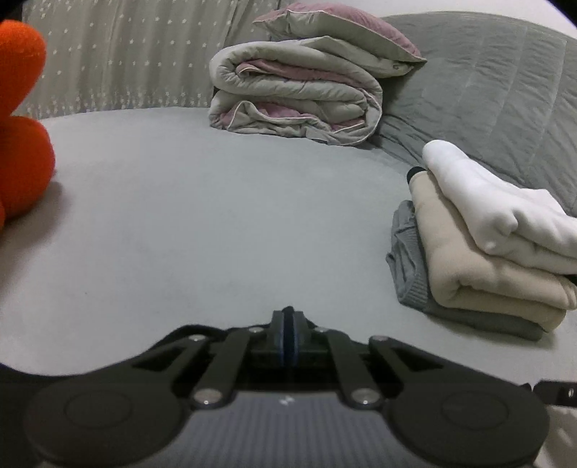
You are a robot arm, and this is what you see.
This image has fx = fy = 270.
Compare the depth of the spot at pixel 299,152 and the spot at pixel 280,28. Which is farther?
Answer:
The spot at pixel 280,28
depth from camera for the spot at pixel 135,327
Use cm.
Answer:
Approx. 14.0 cm
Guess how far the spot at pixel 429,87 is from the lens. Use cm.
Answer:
Approx. 65.0 cm
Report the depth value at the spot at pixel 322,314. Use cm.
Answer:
Approx. 18.4 cm
